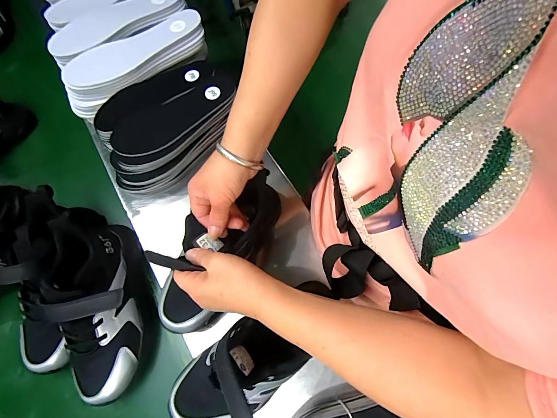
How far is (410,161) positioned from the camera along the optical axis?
0.18m

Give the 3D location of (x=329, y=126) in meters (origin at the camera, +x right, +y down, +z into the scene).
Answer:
(0.116, -0.186, 0.682)

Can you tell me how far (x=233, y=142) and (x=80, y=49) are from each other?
0.39m

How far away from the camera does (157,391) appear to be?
396 millimetres

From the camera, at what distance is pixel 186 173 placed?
0.48 meters

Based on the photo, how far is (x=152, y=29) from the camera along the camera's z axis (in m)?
0.51

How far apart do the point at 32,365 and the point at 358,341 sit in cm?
39.4

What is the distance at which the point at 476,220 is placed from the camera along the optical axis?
15.1 centimetres

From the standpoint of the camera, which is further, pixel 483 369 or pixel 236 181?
pixel 236 181

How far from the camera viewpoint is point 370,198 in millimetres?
251

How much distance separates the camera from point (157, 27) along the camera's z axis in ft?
1.69

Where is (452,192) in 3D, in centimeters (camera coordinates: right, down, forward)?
(9.4, -0.9, 16.2)

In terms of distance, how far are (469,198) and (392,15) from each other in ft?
0.39

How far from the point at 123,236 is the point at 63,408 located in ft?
0.75

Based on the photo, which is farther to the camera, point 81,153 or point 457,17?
point 81,153

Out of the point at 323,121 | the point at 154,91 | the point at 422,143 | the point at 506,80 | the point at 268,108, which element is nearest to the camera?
the point at 506,80

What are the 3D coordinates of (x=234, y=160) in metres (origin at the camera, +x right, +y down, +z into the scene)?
(-0.045, -0.050, 0.309)

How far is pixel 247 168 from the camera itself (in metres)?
0.32

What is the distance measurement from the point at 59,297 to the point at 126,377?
0.13 metres

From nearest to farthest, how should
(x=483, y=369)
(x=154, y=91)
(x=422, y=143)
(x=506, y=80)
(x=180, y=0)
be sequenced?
(x=506, y=80) < (x=422, y=143) < (x=483, y=369) < (x=154, y=91) < (x=180, y=0)

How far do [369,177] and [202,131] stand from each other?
11.63 inches

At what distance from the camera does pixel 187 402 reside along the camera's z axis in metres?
0.33
